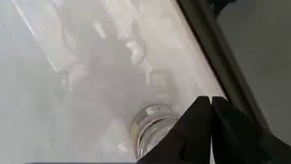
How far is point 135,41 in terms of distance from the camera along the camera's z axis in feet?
0.68

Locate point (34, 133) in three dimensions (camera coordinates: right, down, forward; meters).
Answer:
(-0.074, 0.034, 0.202)

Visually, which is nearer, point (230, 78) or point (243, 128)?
point (243, 128)

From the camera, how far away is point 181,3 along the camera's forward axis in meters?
0.21

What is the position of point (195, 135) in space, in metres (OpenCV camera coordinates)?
(0.013, 0.014, 0.072)

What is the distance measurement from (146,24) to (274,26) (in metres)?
0.58

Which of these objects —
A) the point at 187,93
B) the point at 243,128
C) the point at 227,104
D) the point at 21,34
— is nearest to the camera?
the point at 243,128

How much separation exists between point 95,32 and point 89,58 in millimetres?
19

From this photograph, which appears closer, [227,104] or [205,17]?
[227,104]

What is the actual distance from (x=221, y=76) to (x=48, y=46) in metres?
0.13

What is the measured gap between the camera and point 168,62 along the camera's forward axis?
212 millimetres

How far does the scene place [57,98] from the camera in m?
0.20

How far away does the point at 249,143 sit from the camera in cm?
6.5

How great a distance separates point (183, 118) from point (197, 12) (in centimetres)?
14.7

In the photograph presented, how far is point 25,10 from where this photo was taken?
0.19m

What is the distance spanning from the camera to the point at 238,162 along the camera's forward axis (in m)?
0.07

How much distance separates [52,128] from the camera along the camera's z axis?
204mm
